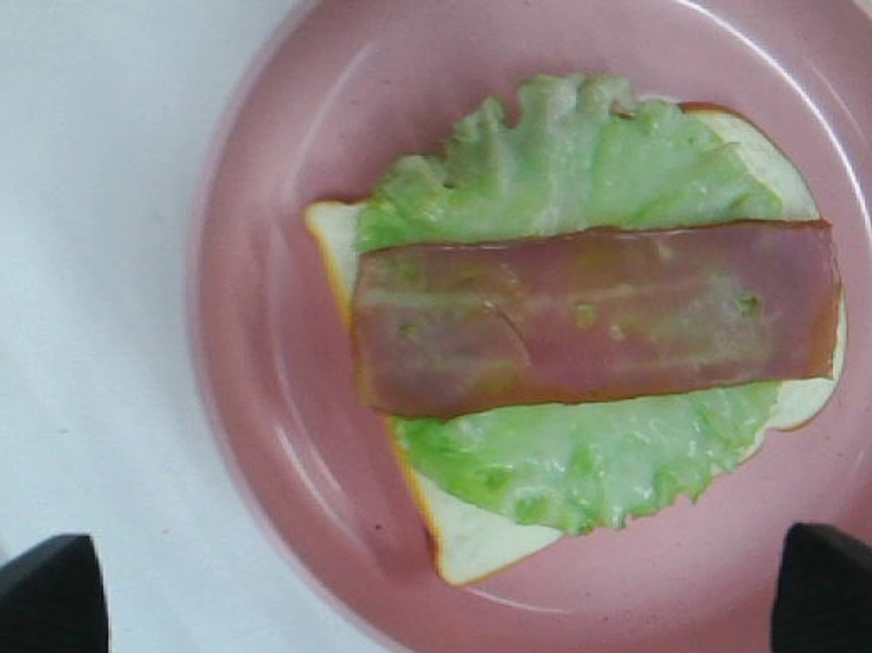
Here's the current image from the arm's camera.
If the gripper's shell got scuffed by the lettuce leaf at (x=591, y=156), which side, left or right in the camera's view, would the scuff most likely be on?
right
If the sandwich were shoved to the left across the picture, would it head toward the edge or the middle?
the middle
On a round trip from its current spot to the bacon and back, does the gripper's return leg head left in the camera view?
yes
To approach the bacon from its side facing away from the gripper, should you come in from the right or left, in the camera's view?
right
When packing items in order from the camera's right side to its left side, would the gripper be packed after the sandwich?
yes
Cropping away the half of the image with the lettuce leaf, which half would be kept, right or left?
left
